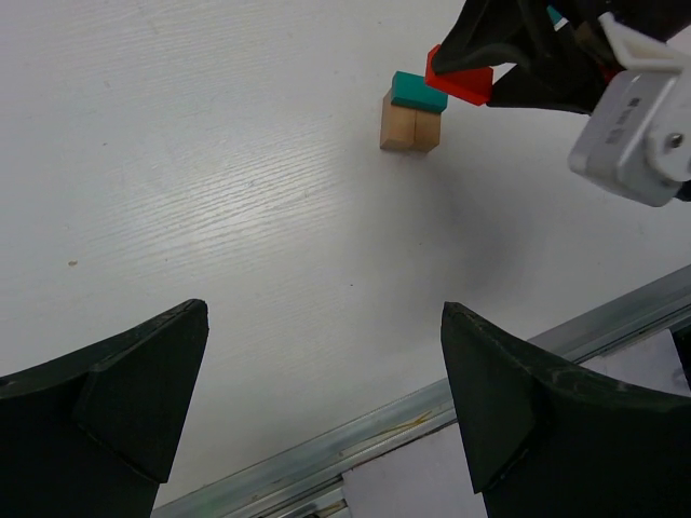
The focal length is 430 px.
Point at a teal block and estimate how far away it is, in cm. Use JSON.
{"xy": [411, 92], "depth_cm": 37.2}
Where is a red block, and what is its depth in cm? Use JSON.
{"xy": [469, 85], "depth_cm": 30.2}
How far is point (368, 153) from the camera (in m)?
0.40
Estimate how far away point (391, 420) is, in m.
0.38
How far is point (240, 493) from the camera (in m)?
0.35
